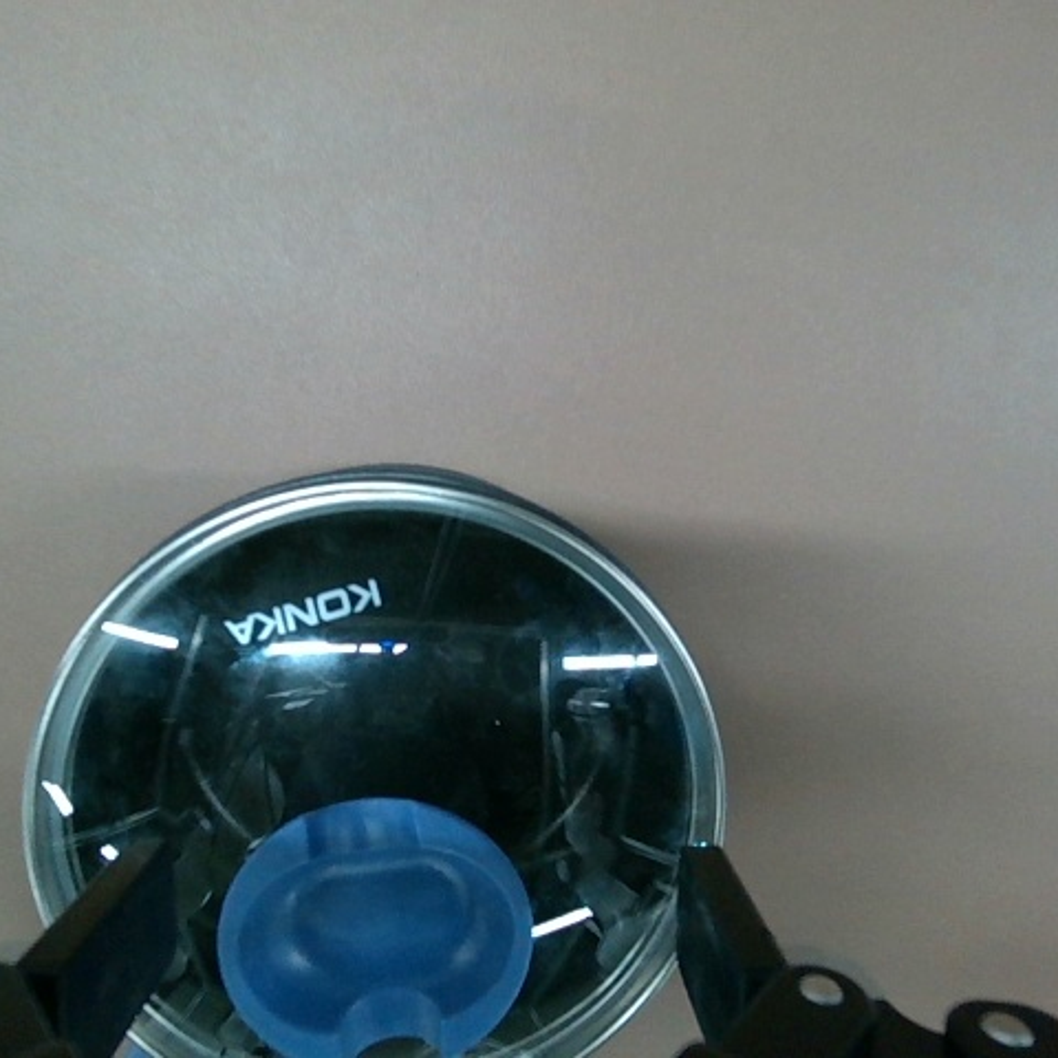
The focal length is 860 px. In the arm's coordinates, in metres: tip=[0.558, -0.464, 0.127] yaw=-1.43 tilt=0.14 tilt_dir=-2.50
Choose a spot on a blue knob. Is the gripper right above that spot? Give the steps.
Blue knob: pixel (375, 926)
Where the gripper would land: (429, 861)
Error right in the image ≈ -0.011 m
Error up in the image ≈ -0.013 m
Image right, in the arm's axes = (cos(yaw), sin(yaw)) = (cos(-1.43), sin(-1.43)) = (0.140, -0.990)
Image up, in the arm's axes = (-sin(yaw), cos(yaw)) = (0.990, 0.140)
Move = error right * image right + error up * image up = -0.011 * (0.140, -0.990) + (-0.013) * (0.990, 0.140) = (-0.014, 0.009) m
New position = tip + move = (0.558, -0.464) + (-0.014, 0.009) = (0.544, -0.455) m
Distance to move = sqrt((-0.014)^2 + 0.009^2) = 0.017 m
Lined up (within 0.02 m)? 0.017 < 0.02, so yes
